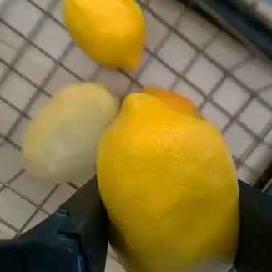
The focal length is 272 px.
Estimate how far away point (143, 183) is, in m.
0.078
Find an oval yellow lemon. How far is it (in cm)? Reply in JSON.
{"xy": [168, 189], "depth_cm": 7.8}
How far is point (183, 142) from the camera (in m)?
0.080
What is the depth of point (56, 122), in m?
0.168
